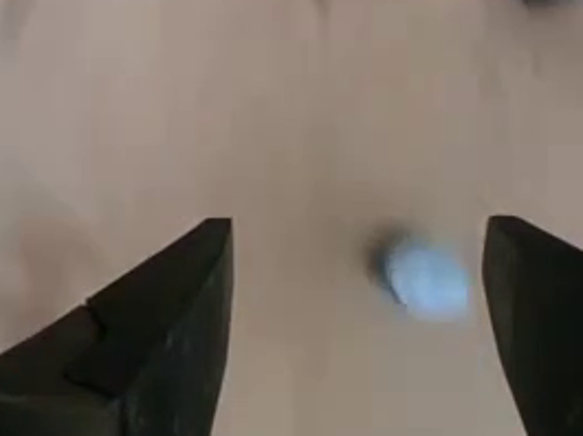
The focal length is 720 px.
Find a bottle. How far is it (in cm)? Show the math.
Position in the image: (425, 276)
Edges: (397, 302), (449, 249)
Apparent size = √((449 - 397)² + (302 - 249)²) = 74 px
Real size ≈ 1.9 cm
Distance = focal length × real size / apparent size = 720 × 1.9 / 74 = 18.5 cm
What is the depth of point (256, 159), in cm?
20.9
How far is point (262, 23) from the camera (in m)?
0.211
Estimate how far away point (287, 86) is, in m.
0.211
